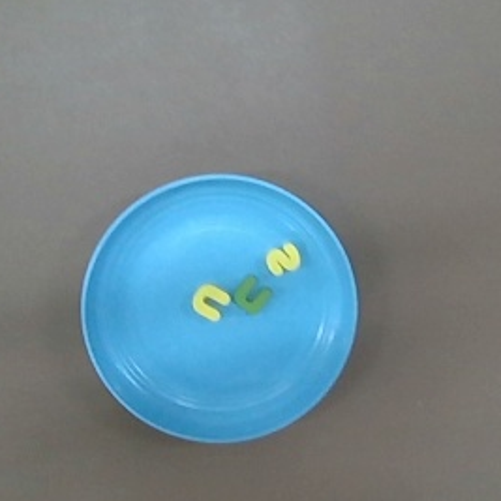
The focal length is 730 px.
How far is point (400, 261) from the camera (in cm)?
55.1
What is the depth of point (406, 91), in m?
0.529
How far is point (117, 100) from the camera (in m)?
0.515
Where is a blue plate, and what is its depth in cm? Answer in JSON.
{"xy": [231, 361], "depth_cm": 54.7}
